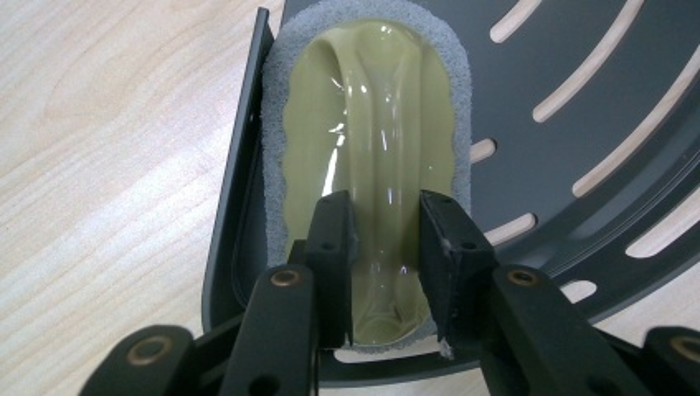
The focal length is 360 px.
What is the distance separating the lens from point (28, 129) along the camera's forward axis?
148mm

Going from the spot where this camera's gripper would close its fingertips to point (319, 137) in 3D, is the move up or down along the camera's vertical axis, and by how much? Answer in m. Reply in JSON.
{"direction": "up", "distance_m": 0.025}

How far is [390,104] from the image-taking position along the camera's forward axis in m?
0.10

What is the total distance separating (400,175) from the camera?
3.86 inches

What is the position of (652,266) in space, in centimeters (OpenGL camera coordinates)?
(12.1, -2.7, -14.2)

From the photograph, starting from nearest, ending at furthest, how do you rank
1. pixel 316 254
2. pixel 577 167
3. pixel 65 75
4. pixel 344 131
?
pixel 316 254
pixel 344 131
pixel 65 75
pixel 577 167

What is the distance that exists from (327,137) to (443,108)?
0.127 feet

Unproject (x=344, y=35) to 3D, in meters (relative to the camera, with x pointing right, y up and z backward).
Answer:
(-0.002, 0.044, -0.097)

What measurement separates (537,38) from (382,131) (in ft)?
0.36

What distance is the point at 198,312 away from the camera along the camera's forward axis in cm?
16.2

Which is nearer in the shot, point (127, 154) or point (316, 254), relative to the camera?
point (316, 254)

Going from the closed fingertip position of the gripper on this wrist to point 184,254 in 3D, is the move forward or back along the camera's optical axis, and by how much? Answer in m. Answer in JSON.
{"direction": "forward", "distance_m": 0.045}

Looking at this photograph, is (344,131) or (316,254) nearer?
(316,254)

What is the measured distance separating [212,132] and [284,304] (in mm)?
112

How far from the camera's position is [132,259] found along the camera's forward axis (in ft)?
0.52

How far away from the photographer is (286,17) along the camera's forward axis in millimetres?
149

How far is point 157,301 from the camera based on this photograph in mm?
160

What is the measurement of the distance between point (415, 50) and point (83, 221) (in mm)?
153

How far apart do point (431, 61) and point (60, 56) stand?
0.15 metres

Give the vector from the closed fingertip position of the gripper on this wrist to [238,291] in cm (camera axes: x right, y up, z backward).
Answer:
(-5.8, -3.3, -4.3)

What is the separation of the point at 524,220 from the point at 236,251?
13.3cm

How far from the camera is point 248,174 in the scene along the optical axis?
146mm

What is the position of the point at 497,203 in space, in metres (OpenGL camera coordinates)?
(0.068, -0.003, -0.166)

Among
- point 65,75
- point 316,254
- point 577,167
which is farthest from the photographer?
point 577,167

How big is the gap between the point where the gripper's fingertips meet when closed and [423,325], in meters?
0.04

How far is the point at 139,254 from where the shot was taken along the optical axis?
157mm
